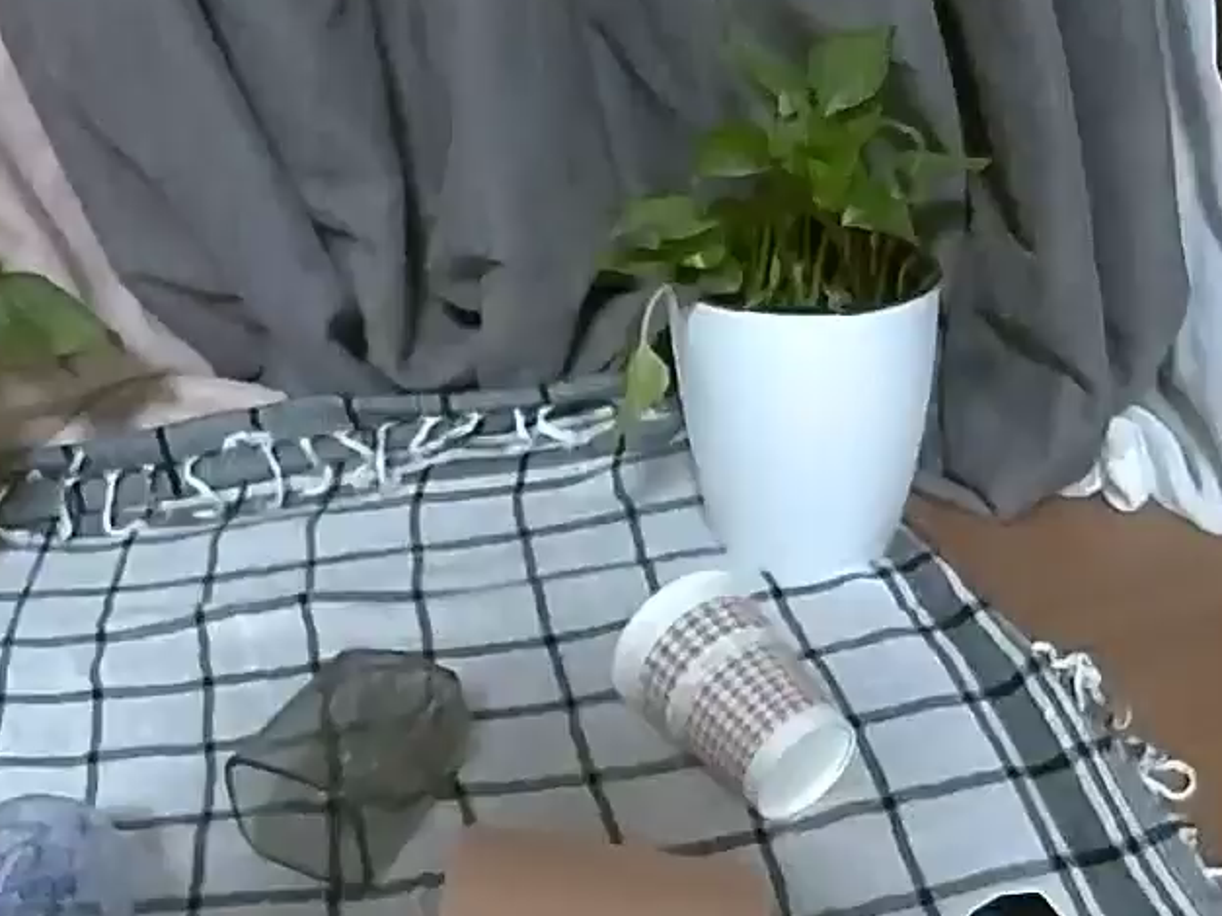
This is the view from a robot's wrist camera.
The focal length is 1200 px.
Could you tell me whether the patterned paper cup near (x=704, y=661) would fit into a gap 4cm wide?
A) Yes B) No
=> B)
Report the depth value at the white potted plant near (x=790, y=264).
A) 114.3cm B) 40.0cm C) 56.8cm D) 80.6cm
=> C)
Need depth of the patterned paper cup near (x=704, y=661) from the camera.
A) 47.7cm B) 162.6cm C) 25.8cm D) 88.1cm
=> A)
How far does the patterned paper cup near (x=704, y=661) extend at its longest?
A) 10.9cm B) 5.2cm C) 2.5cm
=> A)
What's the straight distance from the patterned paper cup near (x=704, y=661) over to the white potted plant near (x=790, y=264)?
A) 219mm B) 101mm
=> A)
